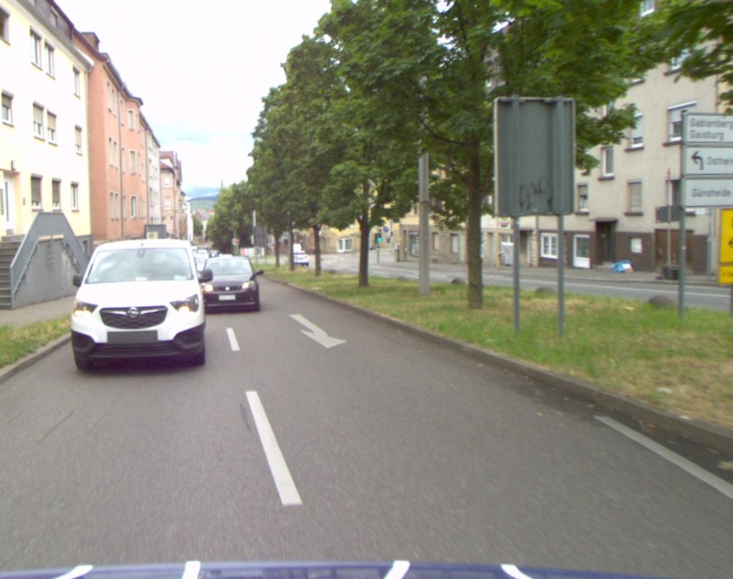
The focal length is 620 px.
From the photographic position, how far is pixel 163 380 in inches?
308

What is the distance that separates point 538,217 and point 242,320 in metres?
7.27

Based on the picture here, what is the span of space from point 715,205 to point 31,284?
52.8 ft

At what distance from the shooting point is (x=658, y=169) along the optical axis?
103ft

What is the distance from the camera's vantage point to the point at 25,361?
8.29 meters

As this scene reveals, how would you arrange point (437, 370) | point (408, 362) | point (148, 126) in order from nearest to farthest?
point (437, 370) < point (408, 362) < point (148, 126)

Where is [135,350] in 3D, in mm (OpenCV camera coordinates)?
(-2848, 770, 7179)

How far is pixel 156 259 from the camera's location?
8.66 metres

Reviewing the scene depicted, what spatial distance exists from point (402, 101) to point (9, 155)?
13.2 meters

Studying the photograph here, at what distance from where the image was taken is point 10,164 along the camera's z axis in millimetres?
17890

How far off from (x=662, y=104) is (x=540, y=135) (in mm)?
24470

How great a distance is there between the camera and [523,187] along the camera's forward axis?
30.1ft

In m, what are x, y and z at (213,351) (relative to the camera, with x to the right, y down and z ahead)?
(-2.62, 1.06, 10.20)

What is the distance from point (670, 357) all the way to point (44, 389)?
773cm

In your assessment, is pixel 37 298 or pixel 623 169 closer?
pixel 37 298

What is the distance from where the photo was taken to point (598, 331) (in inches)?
433

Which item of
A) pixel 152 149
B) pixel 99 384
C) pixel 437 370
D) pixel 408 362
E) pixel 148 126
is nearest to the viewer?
pixel 99 384

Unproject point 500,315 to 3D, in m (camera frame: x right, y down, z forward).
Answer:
(2.30, 0.47, 12.92)

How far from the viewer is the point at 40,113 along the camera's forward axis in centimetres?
2112

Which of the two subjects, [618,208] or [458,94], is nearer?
[458,94]

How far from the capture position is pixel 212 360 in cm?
929

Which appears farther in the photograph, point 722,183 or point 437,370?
point 722,183

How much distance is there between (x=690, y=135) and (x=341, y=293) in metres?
9.39
